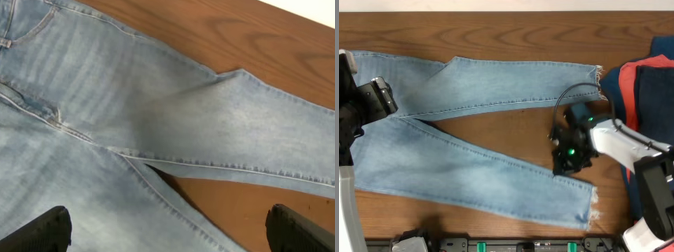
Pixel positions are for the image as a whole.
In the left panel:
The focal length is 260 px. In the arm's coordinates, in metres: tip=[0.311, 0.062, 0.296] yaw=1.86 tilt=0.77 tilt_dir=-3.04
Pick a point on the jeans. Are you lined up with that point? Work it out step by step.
Jeans: at (73, 80)
Going straight down, the gripper lands at: (132, 209)
Error right in the image ≈ -0.108 m
Error up in the image ≈ 0.202 m
Image right, in the arm's axes = (cos(yaw), sin(yaw)) = (cos(1.86), sin(1.86)) = (-0.285, 0.958)
Image up, in the arm's axes = (-sin(yaw), cos(yaw)) = (-0.958, -0.285)
Move = error right × image right + error up × image up = -0.108 × (-0.285, 0.958) + 0.202 × (-0.958, -0.285) = (-0.163, -0.161) m
Goal = tip + move = (0.311, 0.062) + (-0.163, -0.161) = (0.148, -0.099) m
Length of the move = √((-0.163)² + (-0.161)²) = 0.229 m
Lined up (within 0.02 m)? 0.229 ≥ 0.02, so no
